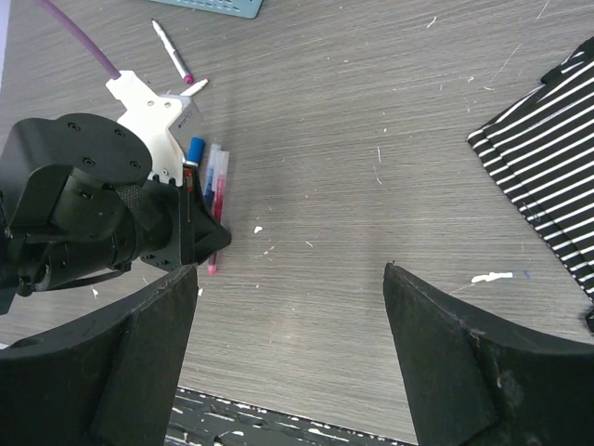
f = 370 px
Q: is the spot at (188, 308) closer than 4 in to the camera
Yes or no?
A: no
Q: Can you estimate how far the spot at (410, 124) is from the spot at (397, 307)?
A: 10.5 in
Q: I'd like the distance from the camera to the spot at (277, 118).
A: 16.3 in
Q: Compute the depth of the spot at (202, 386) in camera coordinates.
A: 16.6 in
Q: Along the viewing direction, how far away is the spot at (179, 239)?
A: 12.5 in
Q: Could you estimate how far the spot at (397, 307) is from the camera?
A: 5.0 in
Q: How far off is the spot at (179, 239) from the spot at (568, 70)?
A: 13.8 in
